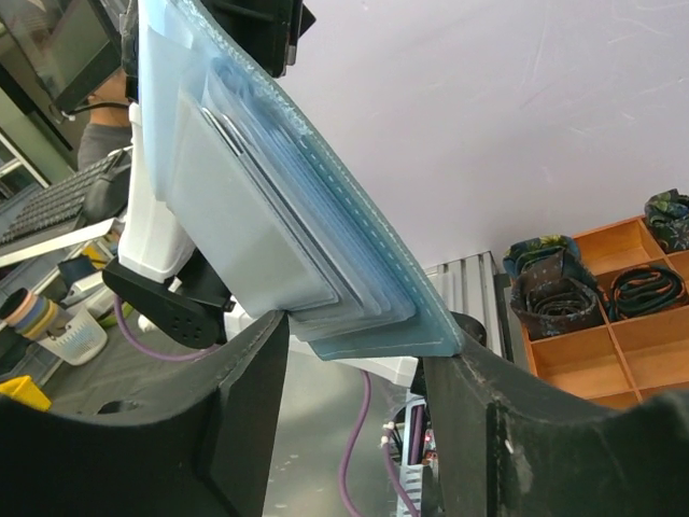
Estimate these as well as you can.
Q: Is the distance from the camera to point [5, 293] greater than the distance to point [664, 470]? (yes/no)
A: Yes
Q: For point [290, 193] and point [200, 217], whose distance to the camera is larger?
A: Point [200, 217]
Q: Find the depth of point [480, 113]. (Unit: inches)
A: About 24.4 in
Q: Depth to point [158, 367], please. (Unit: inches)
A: About 107.2 in
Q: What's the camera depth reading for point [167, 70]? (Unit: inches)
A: About 4.8 in
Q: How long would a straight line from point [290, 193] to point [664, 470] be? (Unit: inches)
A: About 3.5 in
